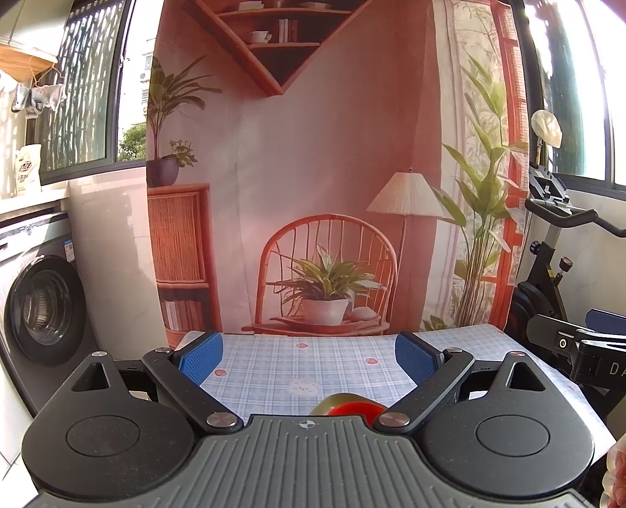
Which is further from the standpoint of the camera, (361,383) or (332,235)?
(332,235)

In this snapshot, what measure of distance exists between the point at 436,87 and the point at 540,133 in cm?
85.2

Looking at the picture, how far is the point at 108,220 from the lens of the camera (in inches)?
44.34

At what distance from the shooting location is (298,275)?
32.88 inches

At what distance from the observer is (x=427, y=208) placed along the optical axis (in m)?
0.792

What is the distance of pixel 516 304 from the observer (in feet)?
3.177

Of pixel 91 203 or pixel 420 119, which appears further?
pixel 91 203

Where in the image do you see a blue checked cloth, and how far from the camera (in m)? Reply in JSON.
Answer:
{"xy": [309, 367], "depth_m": 0.647}

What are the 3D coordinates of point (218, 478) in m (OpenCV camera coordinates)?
(-0.016, 0.039, 0.041)

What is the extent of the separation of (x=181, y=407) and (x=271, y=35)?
2.876 feet

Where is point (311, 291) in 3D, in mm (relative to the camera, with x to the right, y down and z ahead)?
(11, 81, 853)

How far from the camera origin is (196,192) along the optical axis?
74.6cm

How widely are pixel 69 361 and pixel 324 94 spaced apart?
1.498 m

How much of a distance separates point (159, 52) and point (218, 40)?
18.9 cm

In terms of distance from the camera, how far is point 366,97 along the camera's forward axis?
690 mm

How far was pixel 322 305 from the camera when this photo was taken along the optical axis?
866mm

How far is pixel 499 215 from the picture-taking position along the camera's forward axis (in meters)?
0.810

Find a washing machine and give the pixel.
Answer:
(39, 308)

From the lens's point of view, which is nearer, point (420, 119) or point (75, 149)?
point (420, 119)
